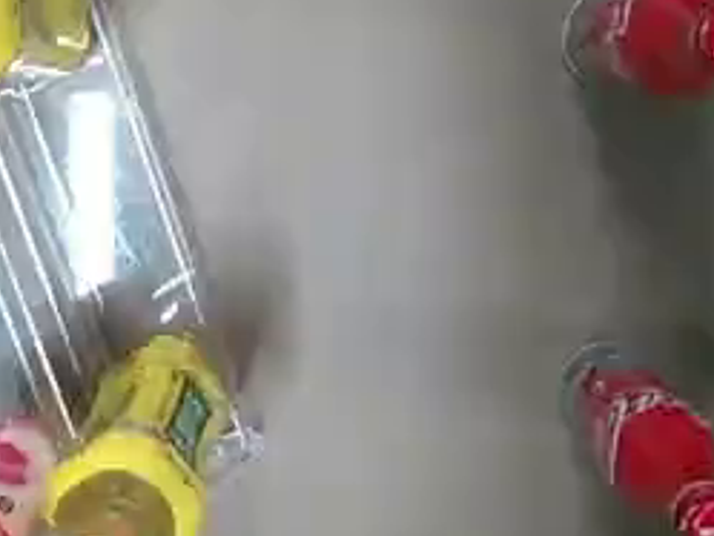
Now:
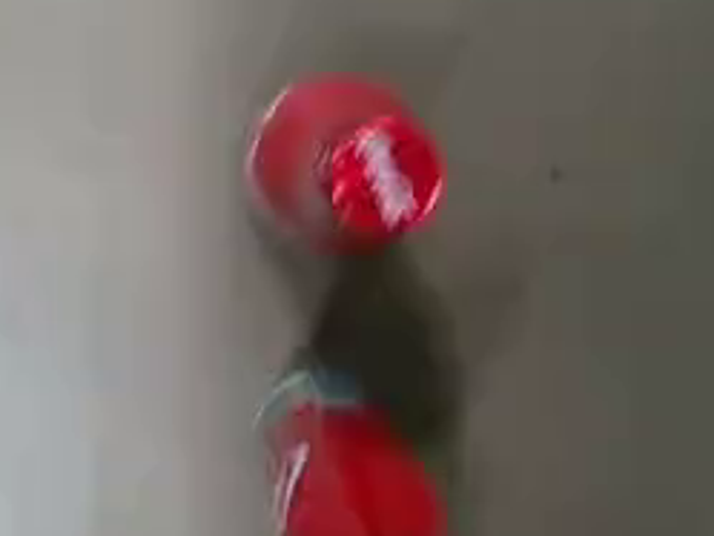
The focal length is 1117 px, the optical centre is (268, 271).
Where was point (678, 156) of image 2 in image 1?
out of view
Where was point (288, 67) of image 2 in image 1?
out of view
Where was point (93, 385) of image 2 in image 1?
out of view
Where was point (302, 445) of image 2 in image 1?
out of view
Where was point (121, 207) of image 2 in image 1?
out of view
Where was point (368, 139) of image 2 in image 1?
out of view
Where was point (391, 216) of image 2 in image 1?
out of view
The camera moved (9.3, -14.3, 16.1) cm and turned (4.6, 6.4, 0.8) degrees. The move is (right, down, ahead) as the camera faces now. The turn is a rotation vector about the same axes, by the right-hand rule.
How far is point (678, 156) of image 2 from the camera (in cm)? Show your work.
In image 1: out of view, so can't triangulate
Depth ~ 44.0 cm
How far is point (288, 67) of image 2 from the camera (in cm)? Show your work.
In image 1: out of view, so can't triangulate
Depth ~ 42.6 cm
